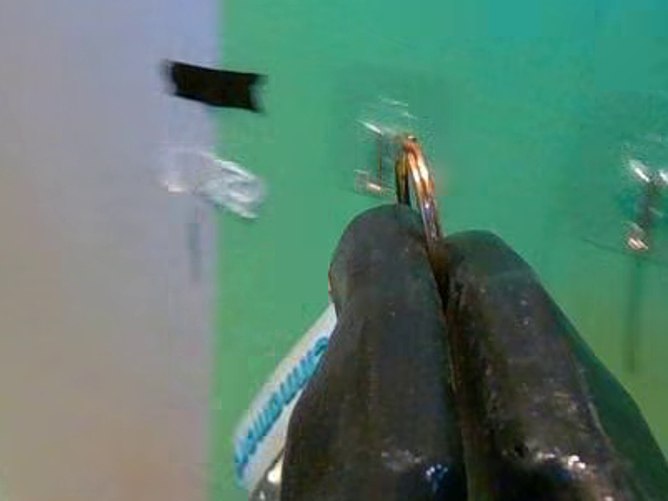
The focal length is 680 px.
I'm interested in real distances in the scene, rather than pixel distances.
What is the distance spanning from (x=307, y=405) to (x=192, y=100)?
325 millimetres

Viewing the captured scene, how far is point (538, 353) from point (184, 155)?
343mm

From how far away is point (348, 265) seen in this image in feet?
0.27

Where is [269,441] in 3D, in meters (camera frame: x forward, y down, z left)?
(0.119, 0.033, 0.011)

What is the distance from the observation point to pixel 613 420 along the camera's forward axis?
6.0cm

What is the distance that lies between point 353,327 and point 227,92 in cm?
29.7

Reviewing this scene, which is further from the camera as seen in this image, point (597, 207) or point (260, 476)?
point (597, 207)

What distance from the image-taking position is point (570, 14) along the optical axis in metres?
0.23

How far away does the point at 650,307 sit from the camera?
237 mm

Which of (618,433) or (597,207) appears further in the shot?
(597,207)

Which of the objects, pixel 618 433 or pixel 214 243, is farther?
pixel 214 243

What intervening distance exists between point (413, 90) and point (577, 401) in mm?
227

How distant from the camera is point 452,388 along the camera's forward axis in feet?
0.21

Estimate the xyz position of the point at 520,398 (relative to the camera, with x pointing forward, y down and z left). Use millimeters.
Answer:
(60, 13, -17)

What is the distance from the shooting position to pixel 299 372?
11.0cm

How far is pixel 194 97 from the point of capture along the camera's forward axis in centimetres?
36.5

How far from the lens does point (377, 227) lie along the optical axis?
8.8 centimetres

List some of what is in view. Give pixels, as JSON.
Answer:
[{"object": "key ring", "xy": [415, 175]}]
